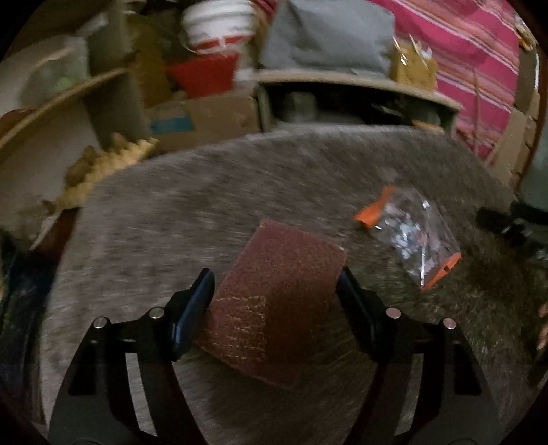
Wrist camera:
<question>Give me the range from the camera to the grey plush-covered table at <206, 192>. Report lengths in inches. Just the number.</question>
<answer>8.9</answer>
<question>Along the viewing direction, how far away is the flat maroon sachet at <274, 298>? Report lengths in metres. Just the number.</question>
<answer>0.101</answer>
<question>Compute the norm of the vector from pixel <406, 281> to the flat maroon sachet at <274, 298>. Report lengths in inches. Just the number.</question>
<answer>4.4</answer>
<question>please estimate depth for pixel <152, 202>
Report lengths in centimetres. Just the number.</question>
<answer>22.1</answer>
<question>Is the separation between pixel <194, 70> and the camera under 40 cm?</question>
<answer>Nope.</answer>
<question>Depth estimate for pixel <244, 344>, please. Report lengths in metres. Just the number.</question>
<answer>0.086</answer>
